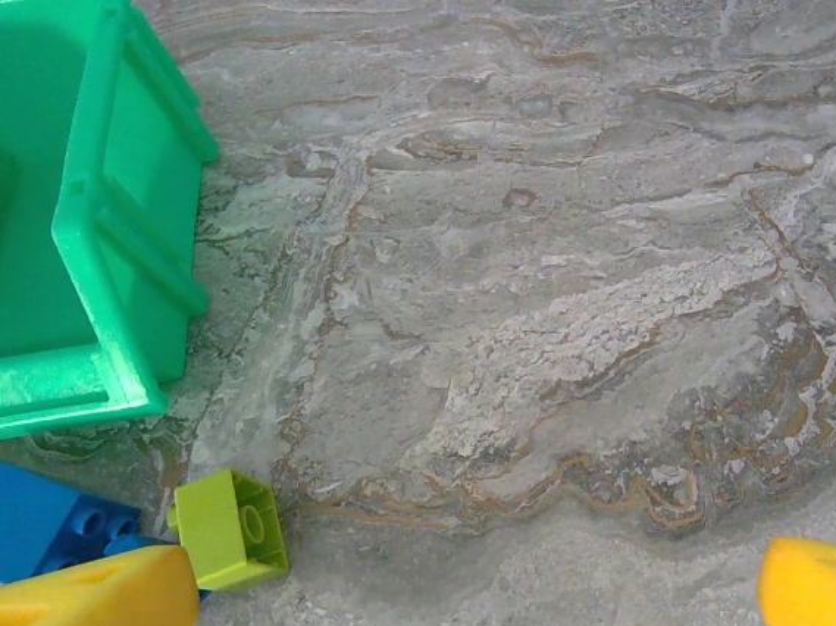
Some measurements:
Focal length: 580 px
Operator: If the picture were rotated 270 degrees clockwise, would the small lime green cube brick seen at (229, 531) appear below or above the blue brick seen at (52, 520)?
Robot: Above
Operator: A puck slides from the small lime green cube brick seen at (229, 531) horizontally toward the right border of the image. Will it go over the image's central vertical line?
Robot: Yes
